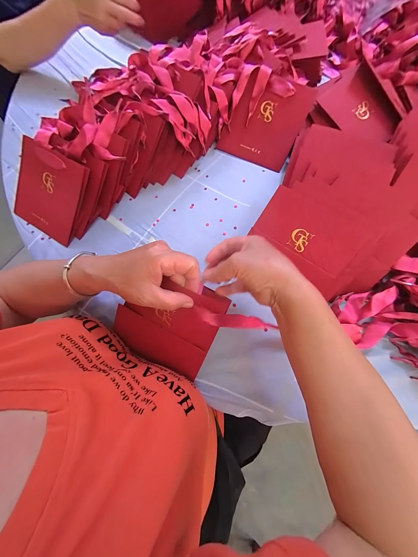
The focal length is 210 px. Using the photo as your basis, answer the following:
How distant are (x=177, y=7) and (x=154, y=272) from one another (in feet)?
2.219

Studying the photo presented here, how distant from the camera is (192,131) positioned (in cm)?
36.3

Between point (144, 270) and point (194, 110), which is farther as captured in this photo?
point (194, 110)

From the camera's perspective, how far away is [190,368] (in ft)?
0.919

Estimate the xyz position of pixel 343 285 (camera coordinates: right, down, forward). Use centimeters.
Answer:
(19.5, 1.0, 30.1)

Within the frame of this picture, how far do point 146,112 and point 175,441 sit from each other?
1.432 feet

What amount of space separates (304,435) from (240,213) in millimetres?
567

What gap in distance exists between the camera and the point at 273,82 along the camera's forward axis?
14.75 inches

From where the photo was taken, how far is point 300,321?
19.4cm

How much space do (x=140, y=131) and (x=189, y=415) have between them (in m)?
0.415

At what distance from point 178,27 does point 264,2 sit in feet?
0.735

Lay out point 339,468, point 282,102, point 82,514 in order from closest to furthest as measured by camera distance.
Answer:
point 82,514, point 339,468, point 282,102

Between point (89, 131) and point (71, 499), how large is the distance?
42.5 cm

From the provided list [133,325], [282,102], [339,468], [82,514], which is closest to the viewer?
[82,514]

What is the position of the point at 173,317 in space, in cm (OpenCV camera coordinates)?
(-4.5, 5.0, 26.5)

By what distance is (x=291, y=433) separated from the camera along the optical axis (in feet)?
1.781

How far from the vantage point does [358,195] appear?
30.3cm

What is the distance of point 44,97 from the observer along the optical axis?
1.701 ft

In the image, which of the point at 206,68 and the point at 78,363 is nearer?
the point at 78,363

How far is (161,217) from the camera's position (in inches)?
15.07

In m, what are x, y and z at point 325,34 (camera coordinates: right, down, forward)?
(0.290, -0.611, 0.522)

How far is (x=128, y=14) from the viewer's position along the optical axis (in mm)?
416

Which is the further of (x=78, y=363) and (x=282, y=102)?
(x=282, y=102)
